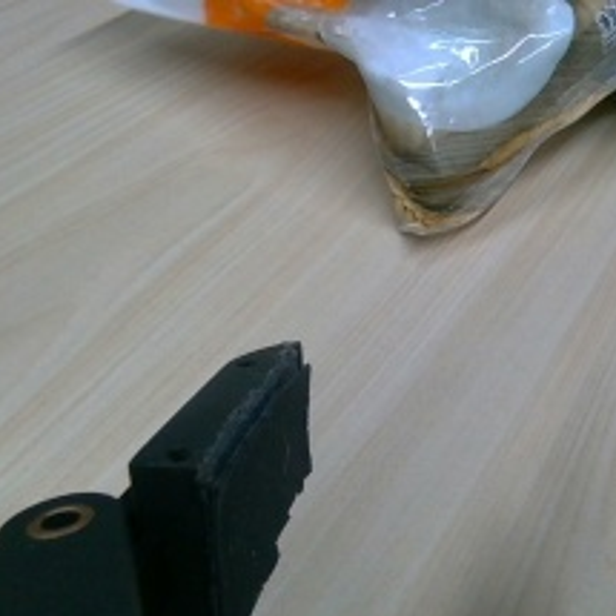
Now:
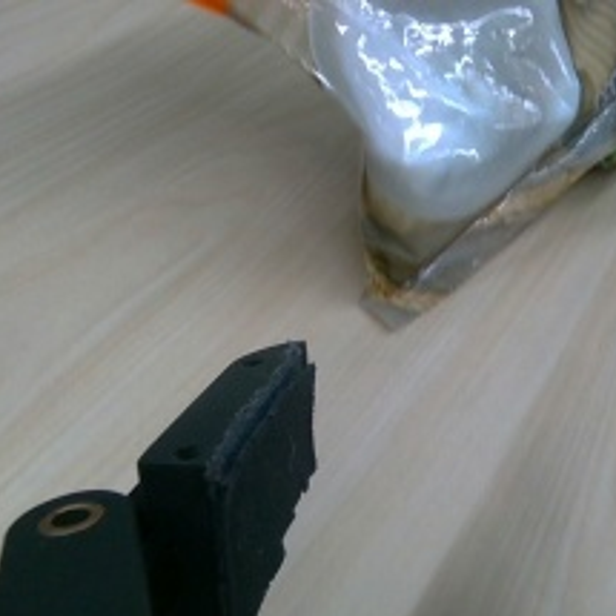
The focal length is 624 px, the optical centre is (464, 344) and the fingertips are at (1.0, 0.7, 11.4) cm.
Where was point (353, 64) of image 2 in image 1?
out of view
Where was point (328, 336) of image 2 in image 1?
[373, 265]
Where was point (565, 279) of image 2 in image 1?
[603, 208]
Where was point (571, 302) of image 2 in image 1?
[609, 229]
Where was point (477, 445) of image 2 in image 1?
[519, 361]
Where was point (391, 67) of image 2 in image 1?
out of view
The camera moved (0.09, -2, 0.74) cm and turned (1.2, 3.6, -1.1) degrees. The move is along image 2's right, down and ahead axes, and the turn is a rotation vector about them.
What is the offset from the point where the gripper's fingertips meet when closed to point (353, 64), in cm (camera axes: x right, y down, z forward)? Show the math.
In image 1: out of view, so can't triangulate
Estimated depth: about 17.0 cm
Right of the camera = (x - centre x) * depth / focal length = (353 - 464) * 17.0 / 624 = -3.0 cm
Down from the camera = (y - centre y) * depth / focal length = (64 - 344) * 17.0 / 624 = -7.6 cm
From the fingertips = (right, down, depth) - fingertips = (-3.0, -7.6, 17.0) - (1.0, 0.7, 11.4) = (-4.0, -8.3, 5.6) cm
Between the fingers? no
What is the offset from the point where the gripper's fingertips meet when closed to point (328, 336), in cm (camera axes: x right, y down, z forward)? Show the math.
In image 1: (373, 265)
Lens distortion: small
With the camera's turn undone = (373, 265) rotated by (-1.2, -3.6, 1.1) degrees = (334, 275)
Disparity in y = 275 - 336 = -61 px
Pixels from centre = 275 - 344 = -69 px
Depth = (focal length * move down - pixels from centre * move ahead) / disparity = (624 * (-2) - (-69) * 0.74) / (-61) = (-1248 - (-51.06)) / (-61) = -1196.94 / (-61) = 19.6 cm
Right of the camera = (x - centre x) * depth / focal length = (328 - 464) * 19.6 / 624 = -4.3 cm
Down from the camera = (y - centre y) * depth / focal length = (336 - 344) * 19.6 / 624 = -0.3 cm
From the fingertips = (right, down, depth) - fingertips = (-4.3, -0.3, 19.6) - (1.0, 0.7, 11.4) = (-5.3, -1.0, 8.2) cm
Between the fingers? no
